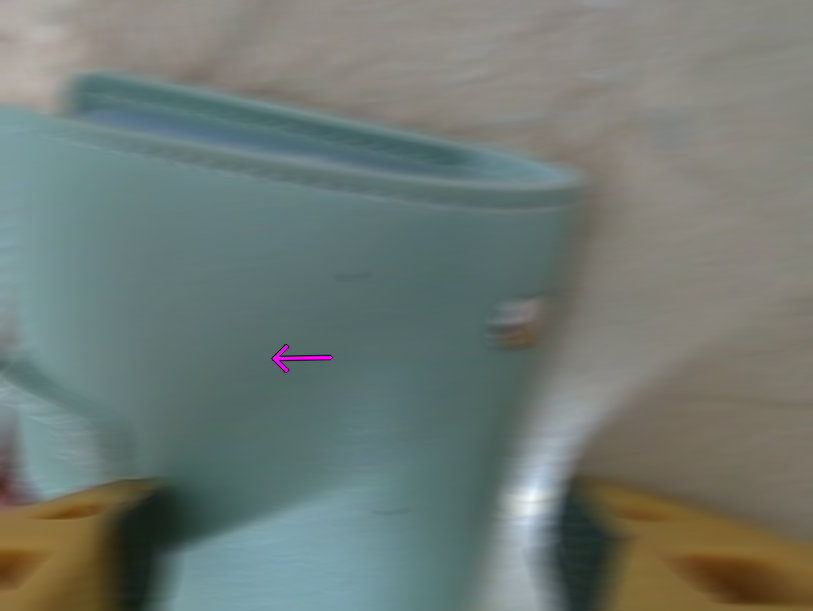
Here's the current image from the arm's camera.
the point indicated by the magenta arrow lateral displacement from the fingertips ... 1 centimeter left.
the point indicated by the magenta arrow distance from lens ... 8 centimeters.
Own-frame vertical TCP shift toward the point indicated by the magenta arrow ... Up.
